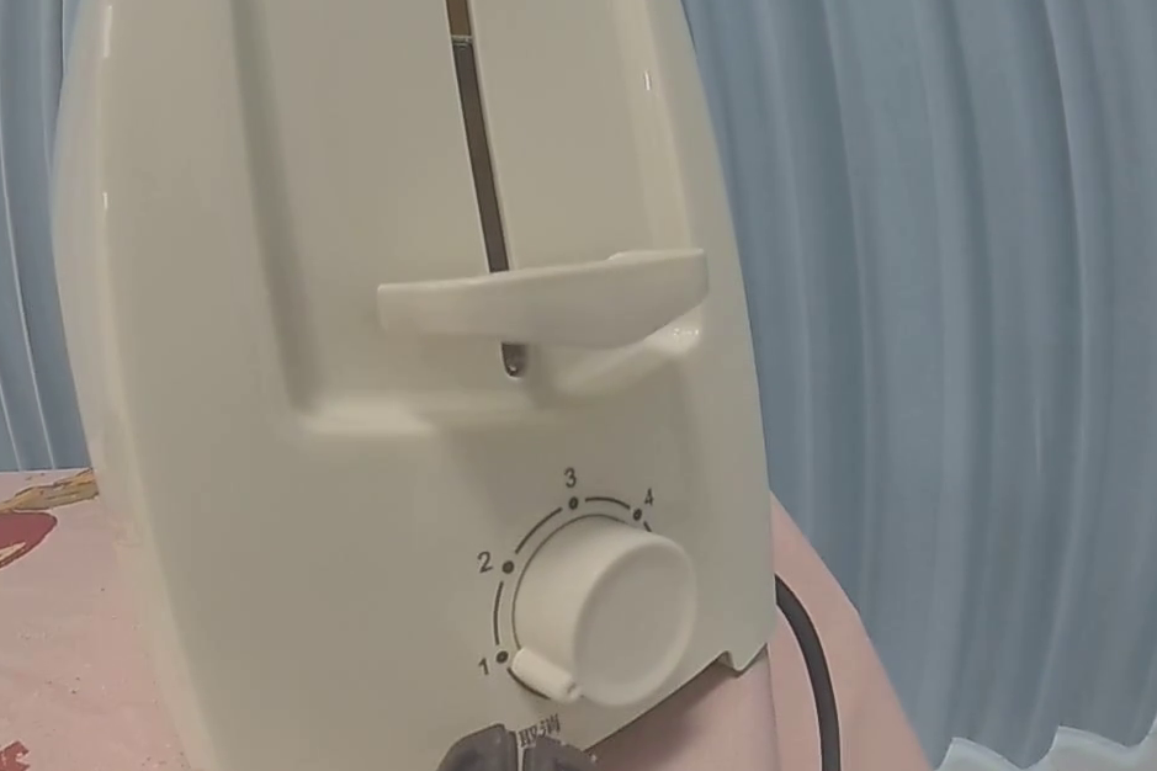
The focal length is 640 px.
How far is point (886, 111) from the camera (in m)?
0.673
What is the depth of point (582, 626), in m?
0.088
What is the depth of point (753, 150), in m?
0.738
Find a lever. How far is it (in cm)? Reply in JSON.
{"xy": [579, 306], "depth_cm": 8.0}
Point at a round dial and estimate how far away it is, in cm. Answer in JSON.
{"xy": [604, 613], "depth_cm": 9.0}
